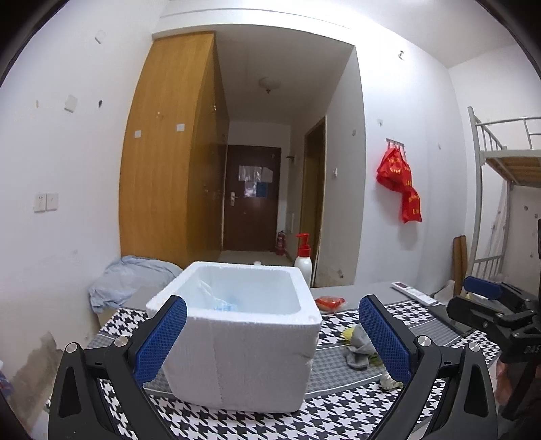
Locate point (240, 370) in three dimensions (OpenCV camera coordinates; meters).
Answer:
(-0.034, 0.144, 0.187)

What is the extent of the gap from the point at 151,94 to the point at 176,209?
988mm

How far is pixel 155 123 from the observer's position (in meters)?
1.212

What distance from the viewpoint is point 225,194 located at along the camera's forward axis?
3841 millimetres

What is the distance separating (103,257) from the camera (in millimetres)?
1090

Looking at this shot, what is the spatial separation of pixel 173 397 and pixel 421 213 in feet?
6.657

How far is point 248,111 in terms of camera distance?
3172 millimetres

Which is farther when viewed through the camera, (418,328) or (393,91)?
(393,91)

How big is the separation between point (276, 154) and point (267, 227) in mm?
1449

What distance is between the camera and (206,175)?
203.1 centimetres

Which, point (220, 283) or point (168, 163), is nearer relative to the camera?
point (220, 283)

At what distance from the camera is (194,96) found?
4.008 ft

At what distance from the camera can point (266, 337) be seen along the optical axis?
17.9 centimetres

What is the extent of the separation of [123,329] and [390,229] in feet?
5.693

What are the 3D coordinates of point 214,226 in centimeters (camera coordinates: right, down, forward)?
(-79.6, -12.7, 279.0)

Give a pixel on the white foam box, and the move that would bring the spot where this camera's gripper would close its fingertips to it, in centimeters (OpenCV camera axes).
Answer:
[243,338], offset (-2.6, 6.3, 4.9)

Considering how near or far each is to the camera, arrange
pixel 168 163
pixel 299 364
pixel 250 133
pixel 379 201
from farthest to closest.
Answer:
pixel 250 133 → pixel 379 201 → pixel 168 163 → pixel 299 364

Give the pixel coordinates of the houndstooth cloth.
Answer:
[338, 420]

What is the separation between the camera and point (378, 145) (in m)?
1.361
